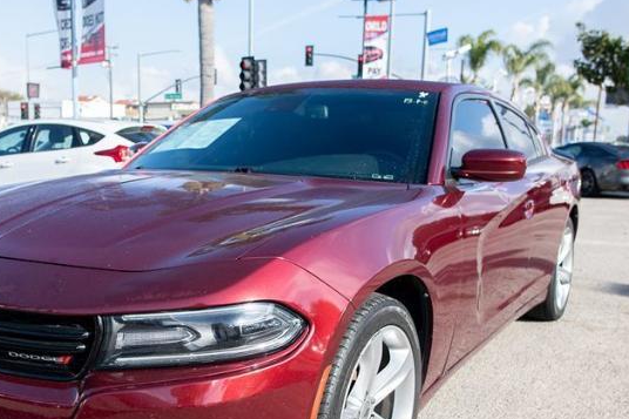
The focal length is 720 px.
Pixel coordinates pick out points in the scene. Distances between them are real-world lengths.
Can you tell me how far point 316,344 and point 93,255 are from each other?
672 millimetres

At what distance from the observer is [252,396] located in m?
1.78

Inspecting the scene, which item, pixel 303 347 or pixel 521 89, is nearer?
pixel 303 347

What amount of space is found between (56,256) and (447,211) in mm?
1519

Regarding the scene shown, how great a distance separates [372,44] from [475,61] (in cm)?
1970

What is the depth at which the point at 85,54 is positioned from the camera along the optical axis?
2013cm

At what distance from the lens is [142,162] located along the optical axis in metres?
3.56

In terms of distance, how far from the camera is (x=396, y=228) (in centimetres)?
244

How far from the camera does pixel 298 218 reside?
7.42 ft

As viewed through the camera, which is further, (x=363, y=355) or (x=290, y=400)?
(x=363, y=355)

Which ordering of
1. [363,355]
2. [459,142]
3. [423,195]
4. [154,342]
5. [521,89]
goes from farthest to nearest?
[521,89]
[459,142]
[423,195]
[363,355]
[154,342]

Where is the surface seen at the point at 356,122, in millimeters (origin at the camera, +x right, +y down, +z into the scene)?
(178, -381, 3318)

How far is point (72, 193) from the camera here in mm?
2712

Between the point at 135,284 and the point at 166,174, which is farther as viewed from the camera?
the point at 166,174

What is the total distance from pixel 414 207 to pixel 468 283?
1.91 feet

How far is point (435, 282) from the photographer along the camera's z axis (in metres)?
2.67

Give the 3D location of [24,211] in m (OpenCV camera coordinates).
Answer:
(-1.01, 0.00, 2.43)

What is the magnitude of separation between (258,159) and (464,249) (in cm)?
98

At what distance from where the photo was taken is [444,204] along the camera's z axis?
2.85 m

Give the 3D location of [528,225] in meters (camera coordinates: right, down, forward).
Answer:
(1.13, 0.10, 4.02)

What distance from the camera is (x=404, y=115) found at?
3.32 metres

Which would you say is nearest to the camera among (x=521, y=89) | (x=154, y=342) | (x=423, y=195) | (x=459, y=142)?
(x=154, y=342)

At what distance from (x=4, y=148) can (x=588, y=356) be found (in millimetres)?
8412
